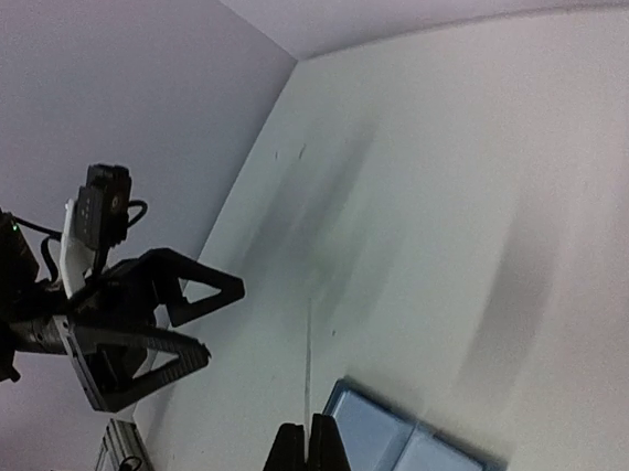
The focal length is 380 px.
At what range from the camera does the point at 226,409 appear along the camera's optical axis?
1.320ft

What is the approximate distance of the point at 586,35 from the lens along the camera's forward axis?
0.823ft

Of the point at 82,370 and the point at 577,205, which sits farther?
the point at 577,205

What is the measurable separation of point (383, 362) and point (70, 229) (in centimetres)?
25.2

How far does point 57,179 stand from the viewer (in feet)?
1.524

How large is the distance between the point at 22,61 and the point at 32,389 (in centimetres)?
52.2

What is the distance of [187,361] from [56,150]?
44.8cm

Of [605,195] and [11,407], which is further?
[11,407]

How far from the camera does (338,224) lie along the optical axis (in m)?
0.396

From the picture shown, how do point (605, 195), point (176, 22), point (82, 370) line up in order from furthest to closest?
point (176, 22) > point (605, 195) > point (82, 370)

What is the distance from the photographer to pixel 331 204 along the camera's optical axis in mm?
416

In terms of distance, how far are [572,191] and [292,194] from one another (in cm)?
32.9

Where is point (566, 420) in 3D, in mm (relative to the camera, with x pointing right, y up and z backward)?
(154, -110, -175)

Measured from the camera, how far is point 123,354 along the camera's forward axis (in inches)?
8.36

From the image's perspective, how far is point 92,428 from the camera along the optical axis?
1.789 ft

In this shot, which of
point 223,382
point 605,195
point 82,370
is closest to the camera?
point 82,370

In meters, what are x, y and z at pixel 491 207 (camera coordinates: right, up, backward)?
(0.138, 0.022, -0.274)

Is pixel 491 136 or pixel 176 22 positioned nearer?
pixel 491 136

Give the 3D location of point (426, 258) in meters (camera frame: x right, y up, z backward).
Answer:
(0.092, -0.019, -0.301)

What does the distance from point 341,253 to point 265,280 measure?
0.117 metres

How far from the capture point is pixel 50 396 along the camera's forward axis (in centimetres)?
49.5

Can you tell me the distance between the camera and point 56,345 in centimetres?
22.7

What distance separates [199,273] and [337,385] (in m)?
0.148
